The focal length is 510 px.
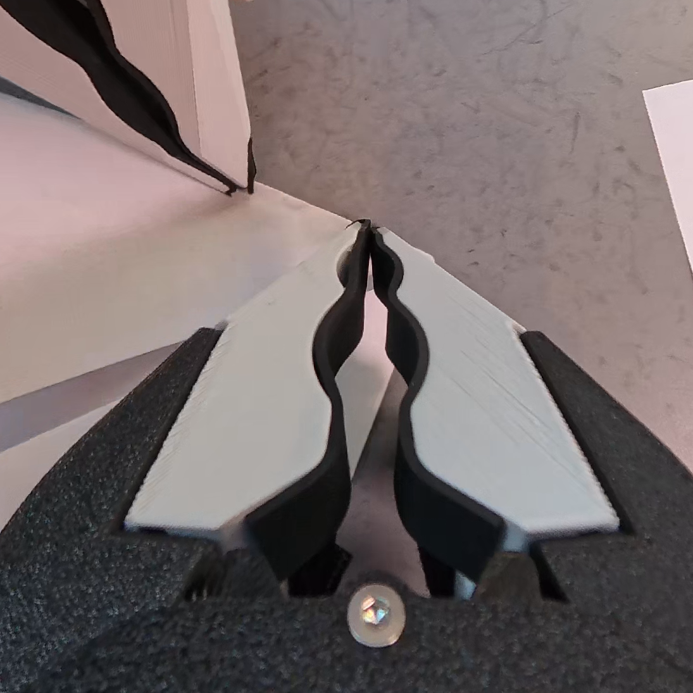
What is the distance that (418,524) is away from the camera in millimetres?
78

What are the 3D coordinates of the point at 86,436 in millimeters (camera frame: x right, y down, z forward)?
(-39, 13, 81)

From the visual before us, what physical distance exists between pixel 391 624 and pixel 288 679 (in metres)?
0.01

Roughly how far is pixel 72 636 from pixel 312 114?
0.451 feet

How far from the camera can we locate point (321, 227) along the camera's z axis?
0.15 m

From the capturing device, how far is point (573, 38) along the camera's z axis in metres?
0.14

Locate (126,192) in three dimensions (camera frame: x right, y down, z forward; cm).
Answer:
(-6.7, -4.8, 15.5)

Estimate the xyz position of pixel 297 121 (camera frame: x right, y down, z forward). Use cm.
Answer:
(-1.5, -7.0, 15.1)

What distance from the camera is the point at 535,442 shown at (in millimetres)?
76

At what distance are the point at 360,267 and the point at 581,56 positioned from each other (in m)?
0.10

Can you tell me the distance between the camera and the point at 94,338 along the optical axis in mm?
157

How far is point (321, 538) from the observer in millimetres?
79

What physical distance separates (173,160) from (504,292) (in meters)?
0.10

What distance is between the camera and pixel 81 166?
0.509 ft

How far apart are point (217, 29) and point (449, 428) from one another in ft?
0.31

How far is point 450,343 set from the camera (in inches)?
3.69

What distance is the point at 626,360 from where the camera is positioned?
148 millimetres

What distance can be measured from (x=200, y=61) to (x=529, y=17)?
0.342 feet
